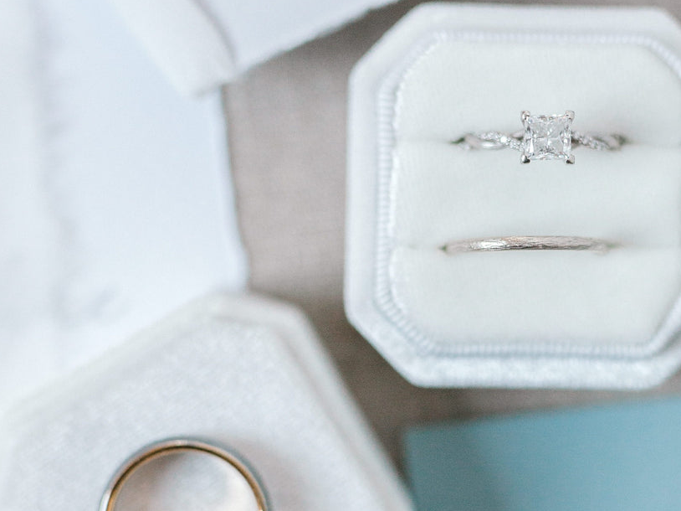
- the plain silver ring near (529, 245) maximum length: 2.1 cm
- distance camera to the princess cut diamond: 16.8 cm
